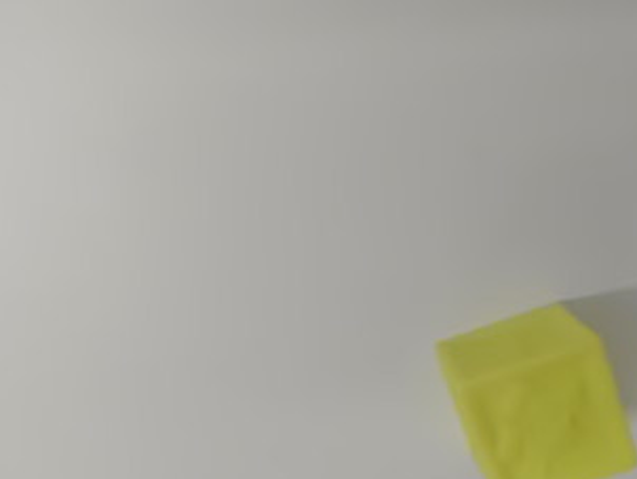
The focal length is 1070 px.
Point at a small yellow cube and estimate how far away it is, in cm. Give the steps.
Pixel: (528, 376)
Edges: (464, 429), (612, 379)
Span in the image = √((612 - 464)² + (429 - 379)²) = 156 px
Real span ≈ 5.7 cm
Depth = focal length · real span / span in the image = 1070 · 5.7 / 156 = 39.1 cm
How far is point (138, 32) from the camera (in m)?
0.420
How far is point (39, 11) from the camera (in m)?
0.419
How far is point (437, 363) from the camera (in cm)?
45.0
